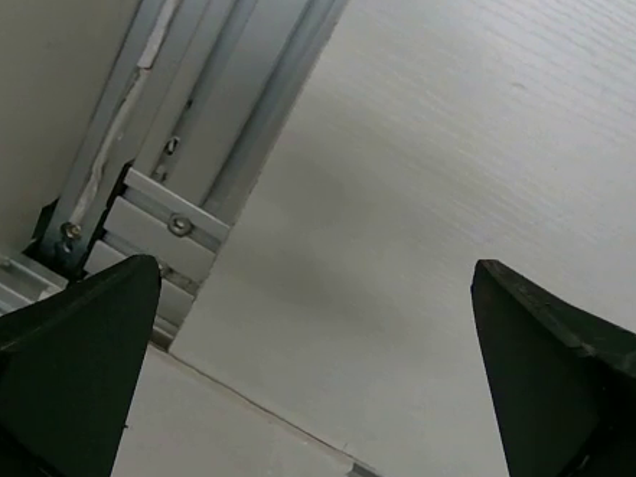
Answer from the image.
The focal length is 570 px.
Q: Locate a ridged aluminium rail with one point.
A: <271, 15>
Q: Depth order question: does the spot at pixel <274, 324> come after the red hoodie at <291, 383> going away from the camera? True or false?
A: No red hoodie visible
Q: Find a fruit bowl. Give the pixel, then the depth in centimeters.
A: No fruit bowl in view
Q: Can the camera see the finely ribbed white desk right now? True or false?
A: True
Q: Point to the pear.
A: Not in view
